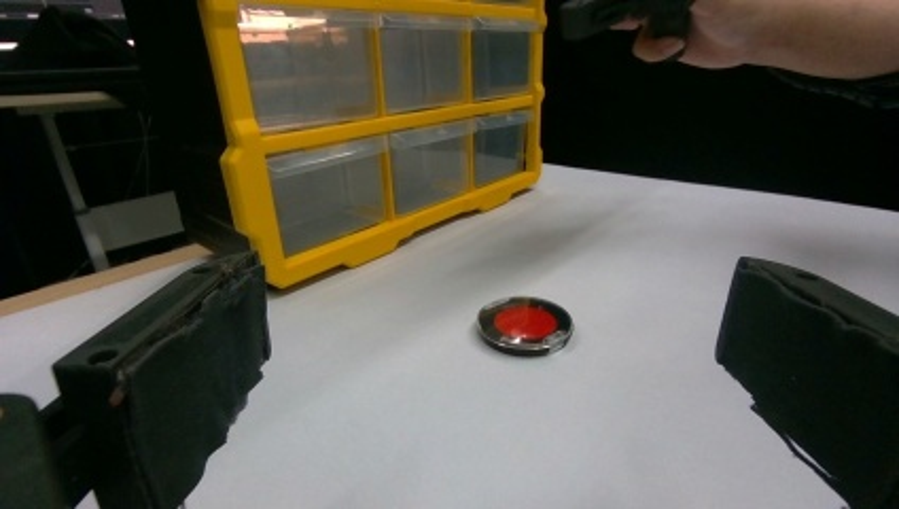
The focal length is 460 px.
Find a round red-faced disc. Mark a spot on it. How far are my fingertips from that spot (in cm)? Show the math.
Where the fingertips would meet: at (490, 263), depth ≈ 11.2 cm
Round red-faced disc: at (526, 325), depth ≈ 29.6 cm
Forward = object depth − fingertip depth = 29.6 − 11.2 = 18.4 cm
Right of the fingertips ≈ 4.0 cm
Down from the fingertips ≈ 4.3 cm
Distance = √(forward² + right² + down²) = √(18.4² + 4.0² + 4.3²) = 19.3 cm
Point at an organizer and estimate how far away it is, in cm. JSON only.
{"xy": [378, 92], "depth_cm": 39.4}
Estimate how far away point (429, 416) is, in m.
0.23
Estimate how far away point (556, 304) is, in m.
0.33
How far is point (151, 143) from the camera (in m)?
1.54
